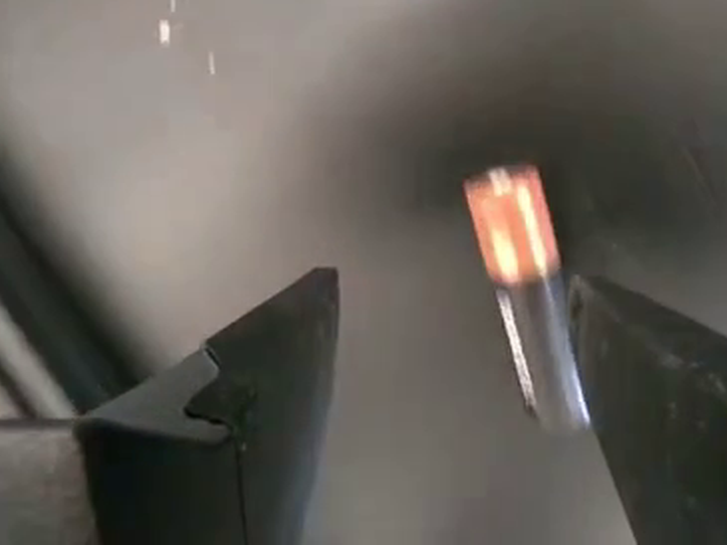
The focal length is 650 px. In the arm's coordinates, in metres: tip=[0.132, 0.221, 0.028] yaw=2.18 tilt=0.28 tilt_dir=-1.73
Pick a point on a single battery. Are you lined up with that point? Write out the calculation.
Single battery: at (520, 277)
Where the gripper would land: (469, 267)
Offset right in the image ≈ 0.011 m
Offset up in the image ≈ 0.003 m
Image right, in the arm's axes = (cos(yaw), sin(yaw)) = (cos(2.18), sin(2.18)) = (-0.572, 0.820)
Image up, in the arm's axes = (-sin(yaw), cos(yaw)) = (-0.820, -0.572)
Move = offset right · image right + offset up · image up = 0.011 · (-0.572, 0.820) + 0.003 · (-0.820, -0.572) = (-0.009, 0.007) m
Target = tip + move = (0.132, 0.221) + (-0.009, 0.007) = (0.123, 0.228) m
Length of the move = √((-0.009)² + 0.007²) = 0.011 m
Lined up (within 0.02 m)? 0.011 < 0.02, so yes
